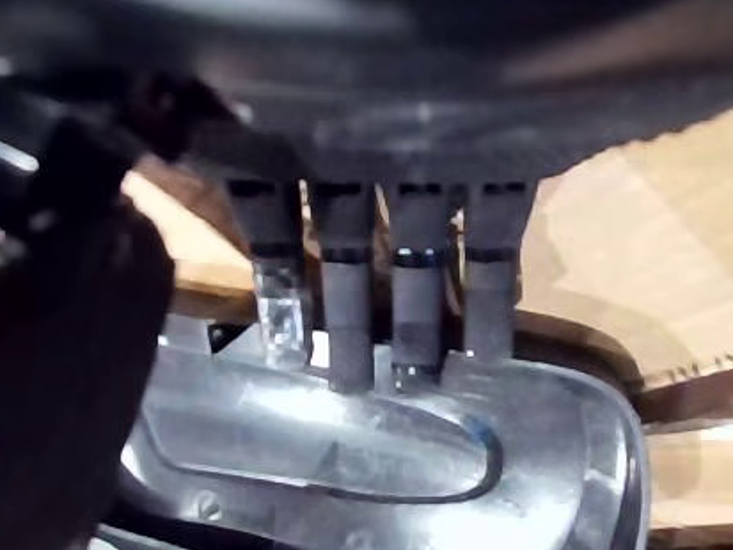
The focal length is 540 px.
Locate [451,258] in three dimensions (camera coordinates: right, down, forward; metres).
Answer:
(0.020, -0.004, 0.128)

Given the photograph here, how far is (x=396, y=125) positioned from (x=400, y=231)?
45 mm

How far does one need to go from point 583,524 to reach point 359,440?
0.237 ft

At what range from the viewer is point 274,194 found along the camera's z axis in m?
0.112

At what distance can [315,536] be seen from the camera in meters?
0.188

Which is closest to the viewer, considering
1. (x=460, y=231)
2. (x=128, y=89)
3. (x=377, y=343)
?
(x=128, y=89)

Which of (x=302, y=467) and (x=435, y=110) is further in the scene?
(x=302, y=467)

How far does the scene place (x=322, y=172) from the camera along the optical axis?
0.277ft

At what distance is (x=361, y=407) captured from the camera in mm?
170

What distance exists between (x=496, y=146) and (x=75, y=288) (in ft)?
0.190

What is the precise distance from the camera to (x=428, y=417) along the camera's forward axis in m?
0.164

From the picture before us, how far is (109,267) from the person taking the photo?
2.66 inches

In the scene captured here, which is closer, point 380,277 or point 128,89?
point 128,89

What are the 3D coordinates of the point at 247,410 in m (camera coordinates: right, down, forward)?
(-0.041, 0.047, 0.181)

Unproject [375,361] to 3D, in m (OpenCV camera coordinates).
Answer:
(0.003, 0.025, 0.155)

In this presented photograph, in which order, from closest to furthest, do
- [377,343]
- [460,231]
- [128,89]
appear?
[128,89]
[460,231]
[377,343]

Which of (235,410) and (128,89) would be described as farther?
(235,410)

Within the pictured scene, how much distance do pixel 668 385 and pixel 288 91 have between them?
0.187m

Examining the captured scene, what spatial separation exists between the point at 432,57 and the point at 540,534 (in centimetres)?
15.8

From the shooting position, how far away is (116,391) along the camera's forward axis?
77mm

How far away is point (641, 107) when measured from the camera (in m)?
0.083

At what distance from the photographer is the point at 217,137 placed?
0.234 ft

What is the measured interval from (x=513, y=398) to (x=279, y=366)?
6.9 centimetres
